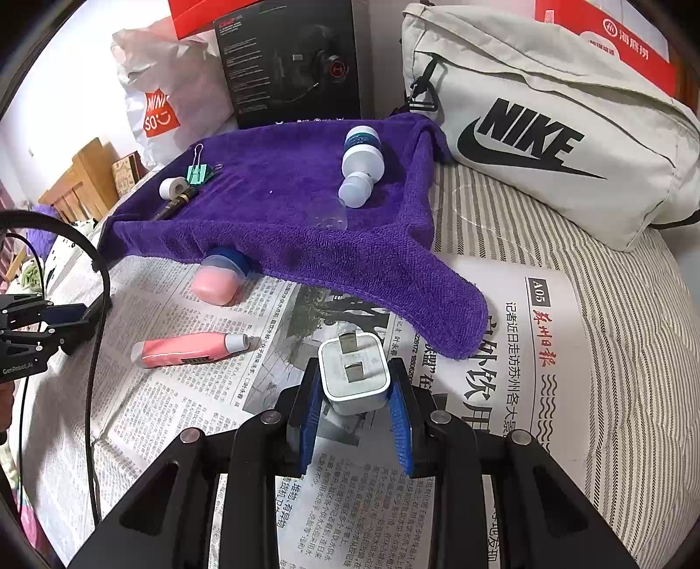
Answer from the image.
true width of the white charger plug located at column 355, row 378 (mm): 26
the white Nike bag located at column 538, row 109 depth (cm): 14.1
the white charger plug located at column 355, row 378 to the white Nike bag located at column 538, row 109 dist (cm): 24.1
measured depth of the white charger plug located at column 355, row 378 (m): 0.099
